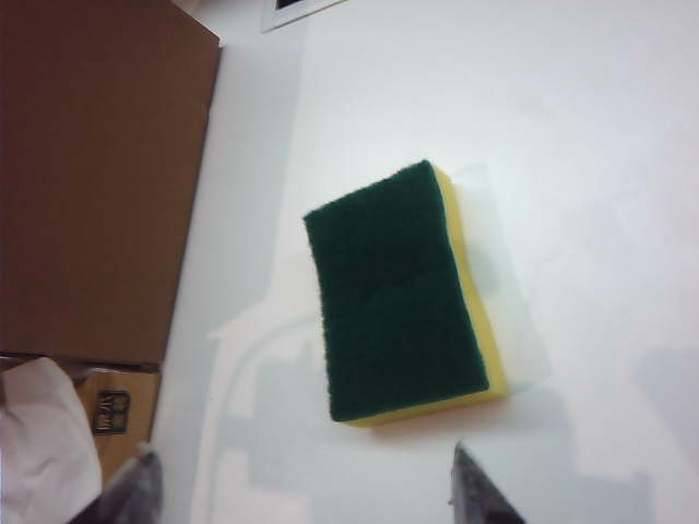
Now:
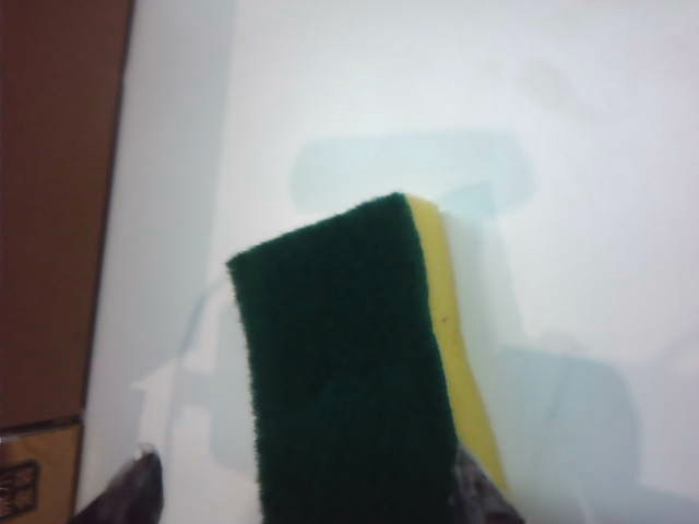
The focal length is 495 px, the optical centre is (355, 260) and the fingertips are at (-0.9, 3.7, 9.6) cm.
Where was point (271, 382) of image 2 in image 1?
[335, 293]
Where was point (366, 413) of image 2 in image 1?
[404, 305]
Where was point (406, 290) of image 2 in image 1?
[431, 221]
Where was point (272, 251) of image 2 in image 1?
[337, 206]
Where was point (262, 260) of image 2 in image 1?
[330, 212]
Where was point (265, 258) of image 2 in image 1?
[332, 211]
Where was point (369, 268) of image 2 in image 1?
[406, 209]
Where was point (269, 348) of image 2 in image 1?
[334, 271]
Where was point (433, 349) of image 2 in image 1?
[451, 260]
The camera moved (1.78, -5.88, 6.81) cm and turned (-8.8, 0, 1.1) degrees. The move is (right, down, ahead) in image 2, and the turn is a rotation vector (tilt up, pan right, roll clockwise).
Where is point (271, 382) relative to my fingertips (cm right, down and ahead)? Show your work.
Match in image 1: (335, 293)
Lens distortion: small
Without the rotation = (335, 293) rotated by (8.8, 0, -1.1) degrees = (335, 217)
Parallax in y = 217 - 382 = -165 px
Pixels from centre = 217 - 260 = -43 px
Depth = (focal length * move down - pixels from centre * move ahead) / parallax = (495 * (-5.88) - (-43) * 6.81) / (-165) = (-2910.6 - (-292.83)) / (-165) = -2617.77 / (-165) = 15.9 cm
Right of the camera = (x - centre x) * depth / focal length = (271 - 355) * 15.9 / 495 = -2.7 cm
Down from the camera = (y - centre y) * depth / focal length = (382 - 260) * 15.9 / 495 = 3.9 cm
Offset = (right, down, depth) - fingertips = (-2.7, 3.9, 15.9) - (-0.9, 3.7, 9.6) = (-1.8, 0.2, 6.3) cm
Between the fingers? no
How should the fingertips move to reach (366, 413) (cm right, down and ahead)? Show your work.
Match in image 1: (404, 305)
Lens distortion: small
Without the rotation = (404, 305) rotated by (8.8, 0, -1.1) degrees = (404, 228)
Parallax in y = 228 - 413 = -185 px
Pixels from centre = 228 - 260 = -32 px
Depth = (focal length * move down - pixels from centre * move ahead) / parallax = (495 * (-5.88) - (-32) * 6.81) / (-185) = (-2910.6 - (-217.92)) / (-185) = -2692.68 / (-185) = 14.6 cm
Right of the camera = (x - centre x) * depth / focal length = (366 - 355) * 14.6 / 495 = 0.3 cm
Down from the camera = (y - centre y) * depth / focal length = (413 - 260) * 14.6 / 495 = 4.5 cm
Offset = (right, down, depth) - fingertips = (0.3, 4.5, 14.6) - (-0.9, 3.7, 9.6) = (1.2, 0.8, 5.0) cm
Between the fingers? no
